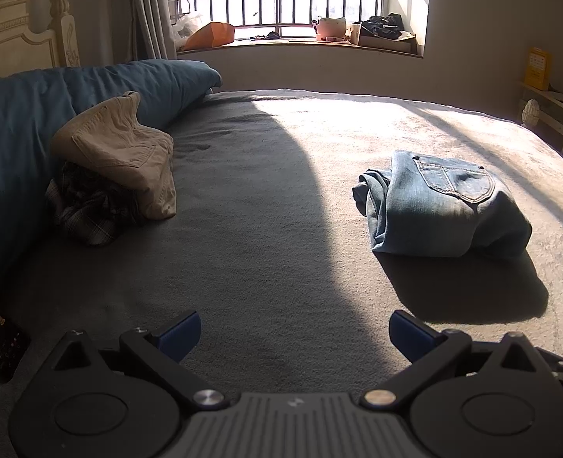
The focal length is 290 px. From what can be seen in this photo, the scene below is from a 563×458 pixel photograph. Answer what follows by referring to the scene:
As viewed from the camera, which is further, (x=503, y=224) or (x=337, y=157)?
(x=337, y=157)

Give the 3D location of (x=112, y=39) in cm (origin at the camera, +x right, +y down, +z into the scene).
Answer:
(-89.7, -100.7, 110.9)

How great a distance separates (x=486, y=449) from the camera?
0.03 m

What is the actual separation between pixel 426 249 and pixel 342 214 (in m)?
0.13

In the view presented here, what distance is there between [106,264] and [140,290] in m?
0.08

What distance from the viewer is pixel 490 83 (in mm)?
1256

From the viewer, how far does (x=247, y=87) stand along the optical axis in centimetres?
151.0

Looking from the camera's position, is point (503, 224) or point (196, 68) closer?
point (503, 224)

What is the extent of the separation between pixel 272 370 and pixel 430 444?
21.3 cm

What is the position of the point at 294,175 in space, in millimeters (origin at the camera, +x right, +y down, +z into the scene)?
(20, -88, 478)

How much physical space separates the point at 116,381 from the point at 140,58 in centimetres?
163.3

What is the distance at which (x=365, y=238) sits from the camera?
35.7cm

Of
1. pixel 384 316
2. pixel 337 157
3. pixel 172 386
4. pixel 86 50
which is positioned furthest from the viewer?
pixel 86 50

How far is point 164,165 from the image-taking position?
17.73 inches

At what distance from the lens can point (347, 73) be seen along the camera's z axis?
4.682ft

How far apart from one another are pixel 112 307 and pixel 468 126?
95.1cm

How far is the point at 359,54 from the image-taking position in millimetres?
1361

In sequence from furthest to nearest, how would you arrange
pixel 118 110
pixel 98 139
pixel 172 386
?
pixel 118 110
pixel 98 139
pixel 172 386

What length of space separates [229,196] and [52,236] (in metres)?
0.31

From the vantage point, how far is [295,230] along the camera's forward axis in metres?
0.37

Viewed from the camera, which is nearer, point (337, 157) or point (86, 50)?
point (337, 157)

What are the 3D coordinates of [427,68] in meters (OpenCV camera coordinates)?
(0.807, -0.923, 1.327)

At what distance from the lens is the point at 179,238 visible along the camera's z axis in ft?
1.21
